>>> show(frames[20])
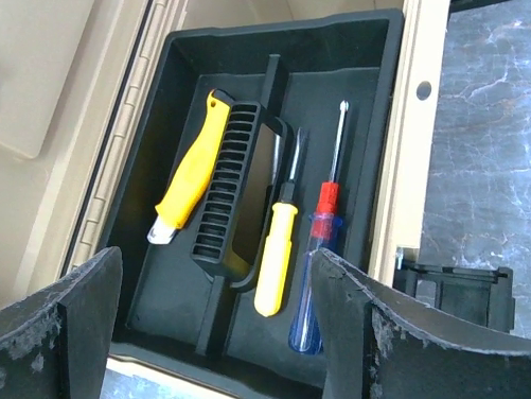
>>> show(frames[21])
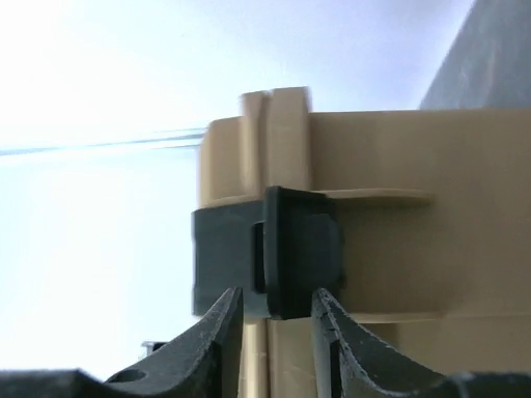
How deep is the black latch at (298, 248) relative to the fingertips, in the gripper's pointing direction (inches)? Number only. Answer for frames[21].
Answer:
0.8
